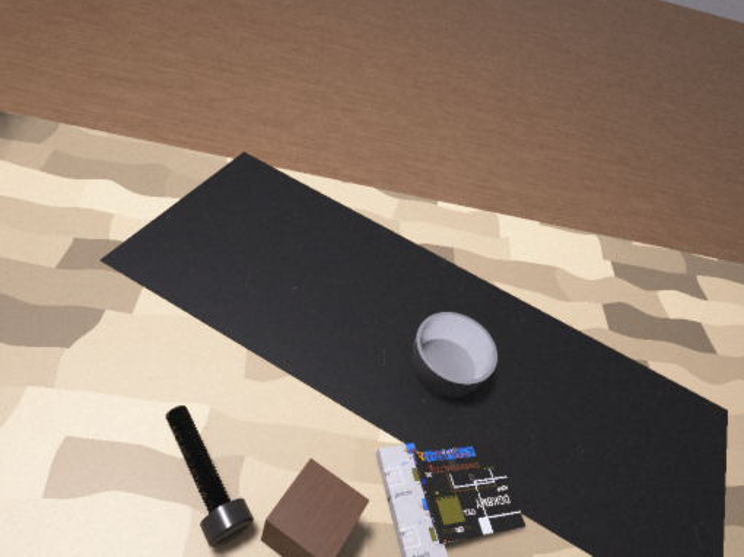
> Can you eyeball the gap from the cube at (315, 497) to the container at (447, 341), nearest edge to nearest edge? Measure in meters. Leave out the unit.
0.149
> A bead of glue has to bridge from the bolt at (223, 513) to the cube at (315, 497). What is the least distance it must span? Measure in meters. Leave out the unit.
0.011
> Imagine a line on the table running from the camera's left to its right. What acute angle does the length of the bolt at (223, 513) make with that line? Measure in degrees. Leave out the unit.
56
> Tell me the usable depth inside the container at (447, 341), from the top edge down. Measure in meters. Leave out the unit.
0.039
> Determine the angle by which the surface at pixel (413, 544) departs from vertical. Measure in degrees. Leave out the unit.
89
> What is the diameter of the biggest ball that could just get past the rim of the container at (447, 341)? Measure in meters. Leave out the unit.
0.080
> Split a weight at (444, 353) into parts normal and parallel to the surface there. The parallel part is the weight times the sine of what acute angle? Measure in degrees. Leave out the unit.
0
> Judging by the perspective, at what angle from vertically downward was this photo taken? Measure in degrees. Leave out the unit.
42
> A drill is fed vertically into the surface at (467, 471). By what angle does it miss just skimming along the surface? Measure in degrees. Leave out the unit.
81
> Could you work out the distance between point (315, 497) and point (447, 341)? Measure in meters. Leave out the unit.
0.253
